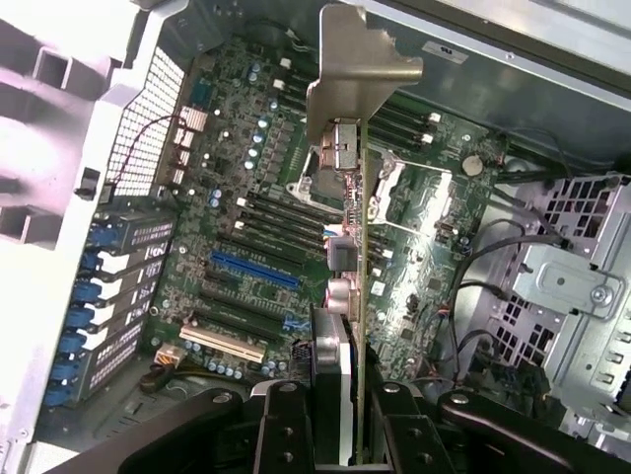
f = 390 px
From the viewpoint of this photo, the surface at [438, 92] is 33.7 centimetres away.
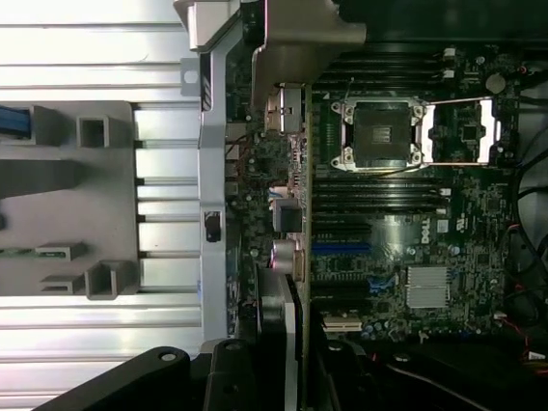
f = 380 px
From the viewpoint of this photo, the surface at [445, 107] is 38.7 centimetres away.
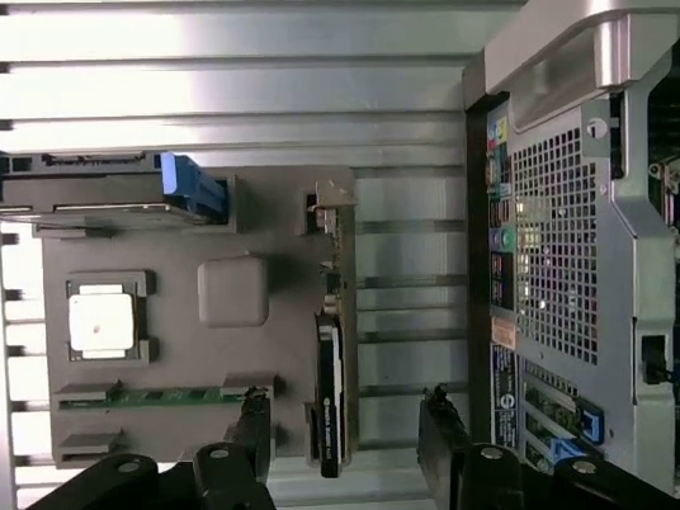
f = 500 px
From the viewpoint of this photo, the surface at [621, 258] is 20.8 centimetres away.
